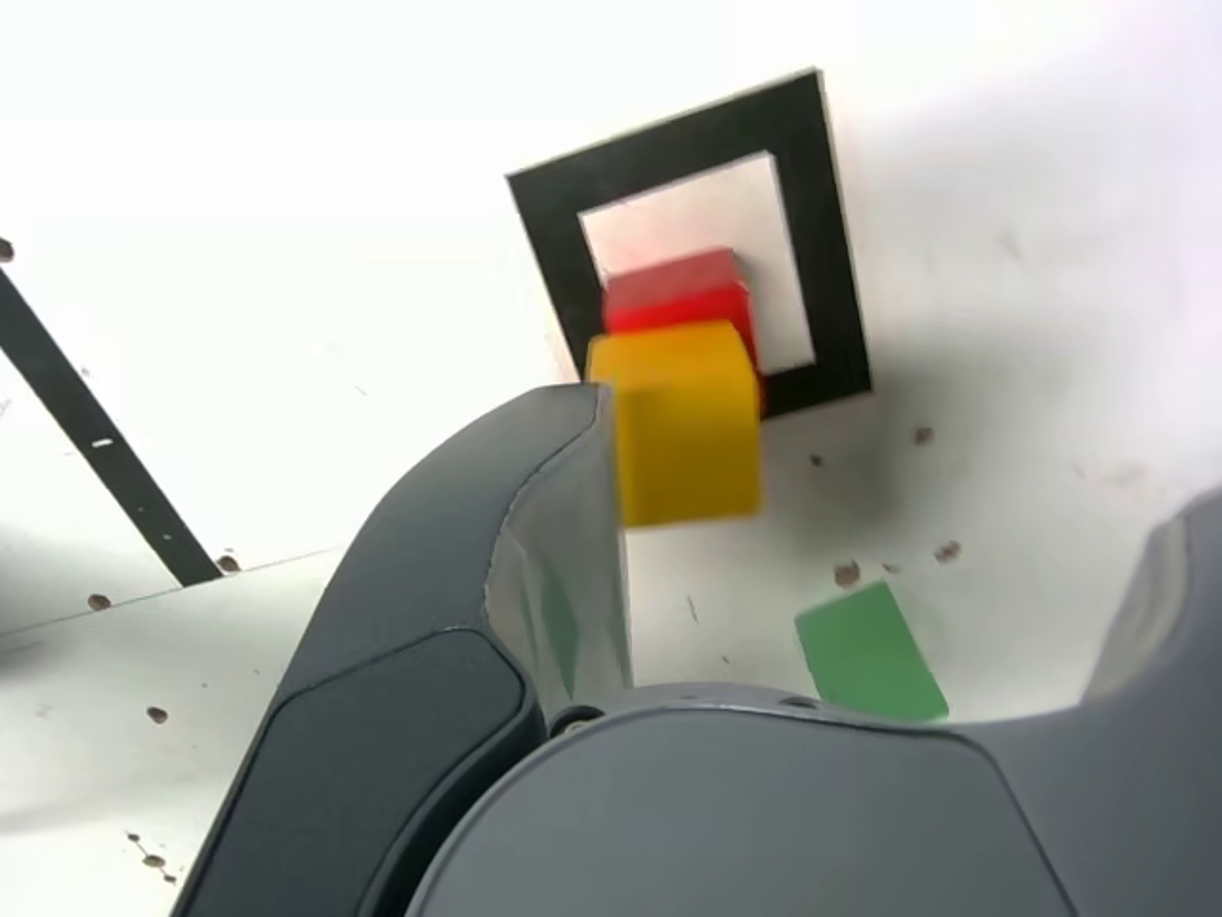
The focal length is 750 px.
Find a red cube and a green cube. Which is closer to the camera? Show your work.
Red cube: at (674, 295), depth ≈ 21.0 cm
Green cube: at (871, 652), depth ≈ 29.6 cm
Compare the depths: 21.0 < 29.6
Closer: red cube
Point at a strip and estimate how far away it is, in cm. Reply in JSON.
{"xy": [96, 442], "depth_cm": 27.8}
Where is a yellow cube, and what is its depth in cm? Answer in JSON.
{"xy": [678, 419], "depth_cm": 17.9}
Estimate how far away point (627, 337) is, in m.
0.206
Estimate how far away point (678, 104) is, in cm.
21.9
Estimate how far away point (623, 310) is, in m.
0.210
